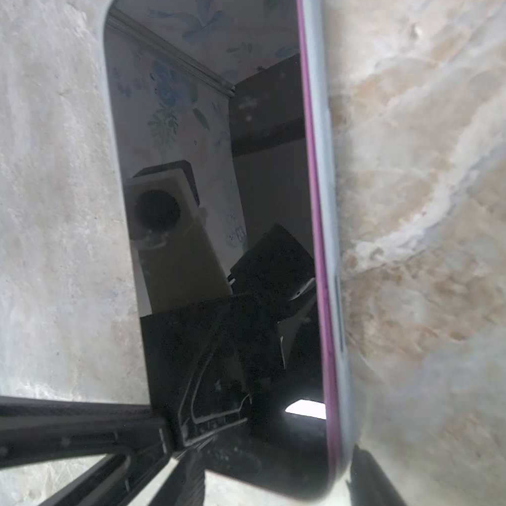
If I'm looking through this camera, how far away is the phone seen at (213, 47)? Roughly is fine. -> 104mm
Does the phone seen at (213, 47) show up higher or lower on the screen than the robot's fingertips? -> higher
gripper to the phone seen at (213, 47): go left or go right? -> left
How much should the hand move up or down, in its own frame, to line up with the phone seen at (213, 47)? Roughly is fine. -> up: 100mm
